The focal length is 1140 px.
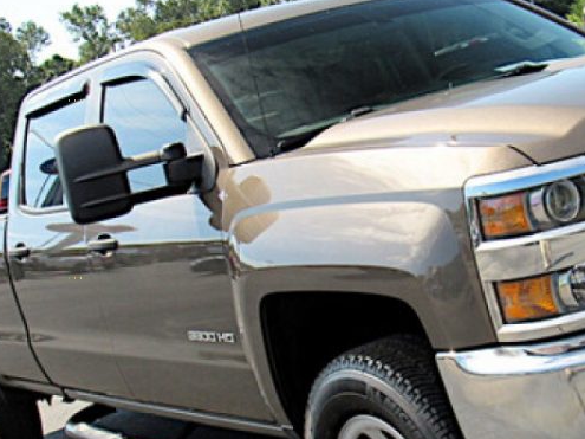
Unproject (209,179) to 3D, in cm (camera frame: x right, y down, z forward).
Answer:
(-28, -14, 395)

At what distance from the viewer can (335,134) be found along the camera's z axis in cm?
369

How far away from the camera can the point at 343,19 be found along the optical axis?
459 cm

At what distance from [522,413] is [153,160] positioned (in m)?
1.69

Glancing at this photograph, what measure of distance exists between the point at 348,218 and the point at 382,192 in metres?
0.16

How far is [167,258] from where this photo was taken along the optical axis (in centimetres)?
417

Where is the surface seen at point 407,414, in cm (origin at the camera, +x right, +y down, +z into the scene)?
(32, 54, 315)

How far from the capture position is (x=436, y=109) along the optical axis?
11.4 feet

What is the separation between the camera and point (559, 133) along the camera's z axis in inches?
112

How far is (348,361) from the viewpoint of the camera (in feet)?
11.1

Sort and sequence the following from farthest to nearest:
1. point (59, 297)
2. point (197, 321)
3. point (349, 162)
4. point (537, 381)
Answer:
point (59, 297) > point (197, 321) > point (349, 162) > point (537, 381)

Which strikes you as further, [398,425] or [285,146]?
[285,146]

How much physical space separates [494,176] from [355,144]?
0.72 m

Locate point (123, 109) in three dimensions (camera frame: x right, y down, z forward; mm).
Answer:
(-669, -435, 4680)

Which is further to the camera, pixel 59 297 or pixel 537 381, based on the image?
pixel 59 297

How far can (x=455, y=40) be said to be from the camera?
178 inches

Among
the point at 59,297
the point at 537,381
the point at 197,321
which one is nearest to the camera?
the point at 537,381

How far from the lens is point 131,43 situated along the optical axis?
4.85 metres

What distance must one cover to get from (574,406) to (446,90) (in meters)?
1.59

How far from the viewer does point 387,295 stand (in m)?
3.16

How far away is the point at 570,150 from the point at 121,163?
5.48 feet

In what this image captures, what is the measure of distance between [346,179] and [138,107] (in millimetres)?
1462

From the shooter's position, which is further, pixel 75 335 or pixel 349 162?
pixel 75 335
